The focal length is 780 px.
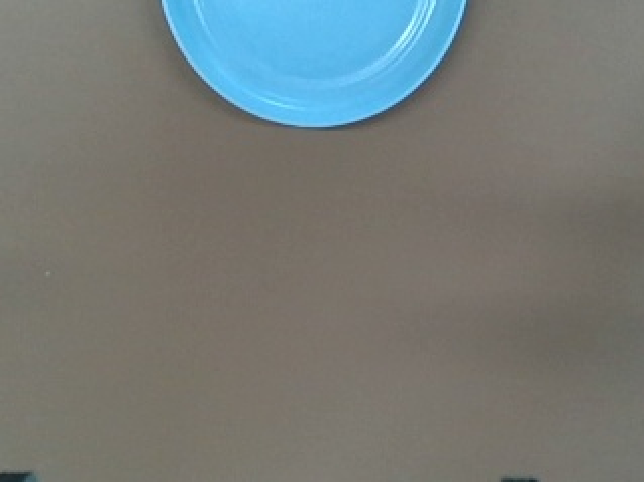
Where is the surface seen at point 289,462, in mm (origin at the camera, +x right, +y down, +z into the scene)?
(-25, 173, 614)

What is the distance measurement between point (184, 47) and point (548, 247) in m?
0.290

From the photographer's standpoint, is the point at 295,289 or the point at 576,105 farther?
the point at 295,289

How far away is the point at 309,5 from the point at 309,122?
78mm

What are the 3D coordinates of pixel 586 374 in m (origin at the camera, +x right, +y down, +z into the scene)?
(0.199, 0.100, 0.590)

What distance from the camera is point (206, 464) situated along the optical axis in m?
0.616

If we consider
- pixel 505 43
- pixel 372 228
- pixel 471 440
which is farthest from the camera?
pixel 471 440

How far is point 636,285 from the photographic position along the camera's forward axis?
57.0 cm

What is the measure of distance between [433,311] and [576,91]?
186mm

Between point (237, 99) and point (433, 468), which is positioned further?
point (433, 468)

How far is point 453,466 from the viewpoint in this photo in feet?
2.011

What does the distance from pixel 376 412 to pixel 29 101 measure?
1.117ft

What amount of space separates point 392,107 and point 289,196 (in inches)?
3.77

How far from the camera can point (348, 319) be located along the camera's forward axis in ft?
1.906

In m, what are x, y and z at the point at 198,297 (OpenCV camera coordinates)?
(-0.090, 0.041, 0.578)

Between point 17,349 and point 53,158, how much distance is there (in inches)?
5.98

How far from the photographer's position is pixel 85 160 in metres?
0.552

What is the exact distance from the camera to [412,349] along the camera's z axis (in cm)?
58.7

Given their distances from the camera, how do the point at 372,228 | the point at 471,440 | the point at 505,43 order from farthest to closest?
the point at 471,440
the point at 372,228
the point at 505,43

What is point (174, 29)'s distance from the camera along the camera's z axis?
507 mm

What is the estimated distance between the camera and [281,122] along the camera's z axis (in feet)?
1.732

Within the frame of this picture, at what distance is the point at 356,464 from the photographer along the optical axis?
2.014 ft

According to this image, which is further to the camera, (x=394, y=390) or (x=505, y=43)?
(x=394, y=390)
